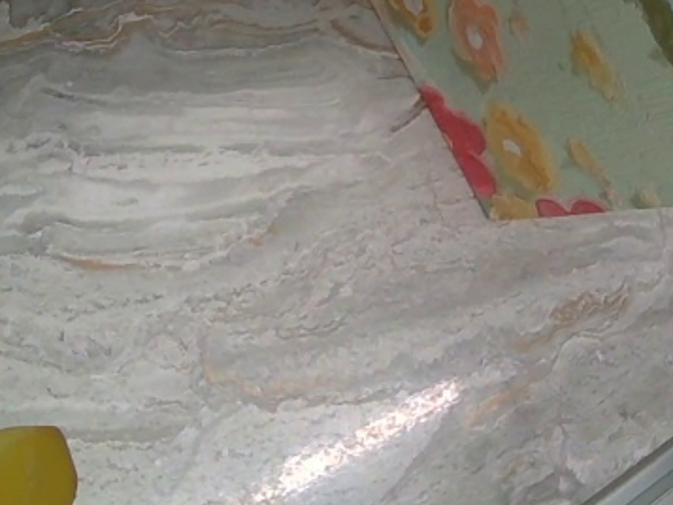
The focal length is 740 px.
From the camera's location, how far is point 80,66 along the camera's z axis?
0.850 ft

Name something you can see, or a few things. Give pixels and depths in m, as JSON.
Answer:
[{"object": "marbled table", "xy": [193, 260], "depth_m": 0.274}]

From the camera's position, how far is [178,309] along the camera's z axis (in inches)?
10.72

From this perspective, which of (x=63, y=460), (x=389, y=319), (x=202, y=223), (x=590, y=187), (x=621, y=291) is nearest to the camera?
(x=63, y=460)

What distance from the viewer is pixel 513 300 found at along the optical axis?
1.082 feet

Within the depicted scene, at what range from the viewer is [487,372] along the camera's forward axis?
32.4 centimetres

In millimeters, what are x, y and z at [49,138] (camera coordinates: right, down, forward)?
(-95, -38, 256)

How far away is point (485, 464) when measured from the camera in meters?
0.323

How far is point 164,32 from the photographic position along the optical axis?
27.0cm

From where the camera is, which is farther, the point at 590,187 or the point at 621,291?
the point at 621,291

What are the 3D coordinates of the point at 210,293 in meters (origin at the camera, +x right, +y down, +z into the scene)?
(-0.045, 0.014, 0.277)

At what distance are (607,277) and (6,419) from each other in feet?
0.852

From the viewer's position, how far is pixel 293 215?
0.949 ft

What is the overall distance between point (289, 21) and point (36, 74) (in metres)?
0.093

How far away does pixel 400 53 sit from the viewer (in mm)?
306

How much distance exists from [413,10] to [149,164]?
11.5 cm

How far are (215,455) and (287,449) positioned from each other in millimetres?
27

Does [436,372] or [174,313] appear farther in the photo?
[436,372]
